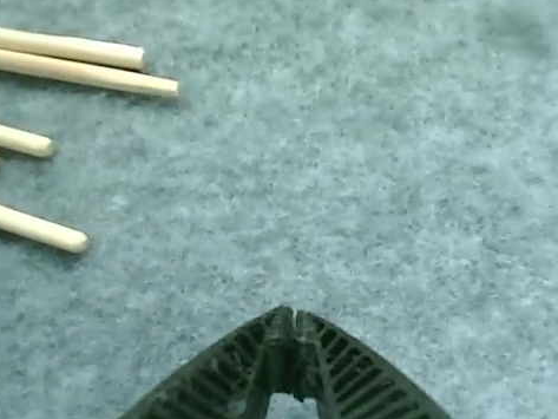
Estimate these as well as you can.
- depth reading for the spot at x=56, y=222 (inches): 5.8
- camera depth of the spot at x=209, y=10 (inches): 6.3
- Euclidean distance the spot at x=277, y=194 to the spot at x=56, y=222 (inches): 2.3
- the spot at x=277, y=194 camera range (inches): 5.8
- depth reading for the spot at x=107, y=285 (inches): 5.6
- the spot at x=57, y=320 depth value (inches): 5.6
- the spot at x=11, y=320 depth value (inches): 5.6
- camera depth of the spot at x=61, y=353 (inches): 5.5
